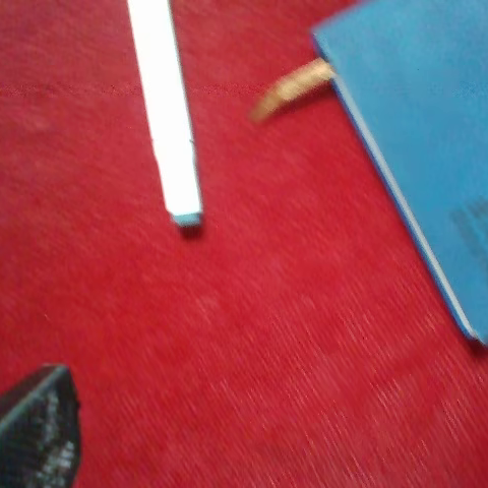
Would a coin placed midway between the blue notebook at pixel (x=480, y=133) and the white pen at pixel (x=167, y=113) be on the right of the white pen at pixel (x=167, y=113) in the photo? yes
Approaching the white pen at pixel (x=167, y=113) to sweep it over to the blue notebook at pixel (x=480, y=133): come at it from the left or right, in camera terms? left
